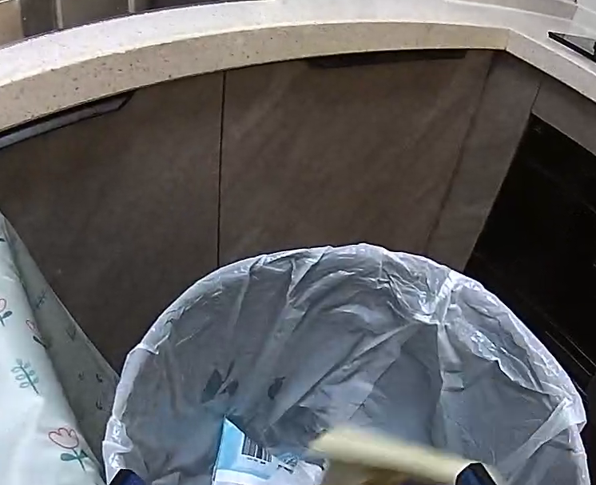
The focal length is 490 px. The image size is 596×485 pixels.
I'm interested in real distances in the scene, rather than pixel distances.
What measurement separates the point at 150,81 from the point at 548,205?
672 millimetres

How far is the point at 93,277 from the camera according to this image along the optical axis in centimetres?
51.6

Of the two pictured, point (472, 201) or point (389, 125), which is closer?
point (389, 125)

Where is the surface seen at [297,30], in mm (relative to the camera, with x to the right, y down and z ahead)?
(0, -223, 481)

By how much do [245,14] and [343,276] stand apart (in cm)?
33.8

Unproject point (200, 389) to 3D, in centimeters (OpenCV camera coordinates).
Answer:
(-6.7, 9.8, 31.7)

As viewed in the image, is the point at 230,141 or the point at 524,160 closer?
the point at 230,141

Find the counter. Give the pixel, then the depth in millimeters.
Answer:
(215, 51), 439 millimeters

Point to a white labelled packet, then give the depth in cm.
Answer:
(248, 458), 36.5 cm

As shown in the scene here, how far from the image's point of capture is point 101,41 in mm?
396

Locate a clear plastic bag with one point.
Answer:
[351, 254]

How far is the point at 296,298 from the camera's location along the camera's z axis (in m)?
0.304

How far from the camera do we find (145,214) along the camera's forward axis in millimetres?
520

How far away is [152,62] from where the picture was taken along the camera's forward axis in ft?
1.331

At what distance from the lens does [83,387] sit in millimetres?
419

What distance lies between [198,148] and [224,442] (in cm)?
30.3

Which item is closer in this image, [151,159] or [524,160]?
[151,159]

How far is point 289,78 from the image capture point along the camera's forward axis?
21.06 inches

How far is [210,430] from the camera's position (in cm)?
36.0

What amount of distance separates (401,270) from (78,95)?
296mm
